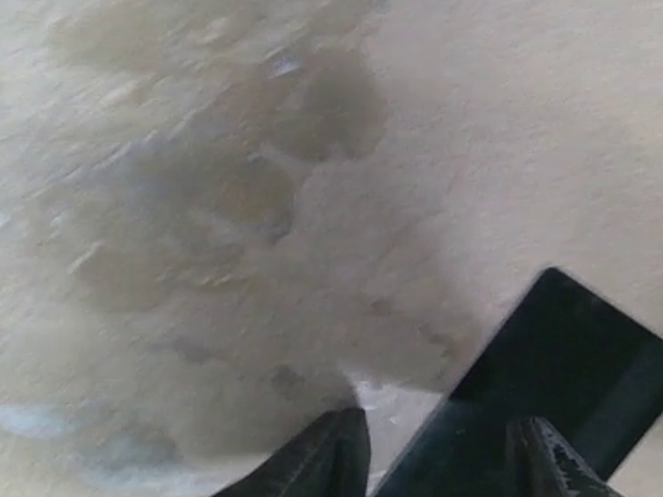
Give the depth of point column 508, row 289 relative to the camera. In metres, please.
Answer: 0.146 metres.
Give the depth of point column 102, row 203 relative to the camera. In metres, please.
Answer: 0.126 metres.
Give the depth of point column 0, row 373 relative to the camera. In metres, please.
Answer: 0.132 metres.
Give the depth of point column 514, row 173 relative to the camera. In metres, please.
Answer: 0.137 metres.
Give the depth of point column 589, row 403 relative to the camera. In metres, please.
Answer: 0.162 metres.
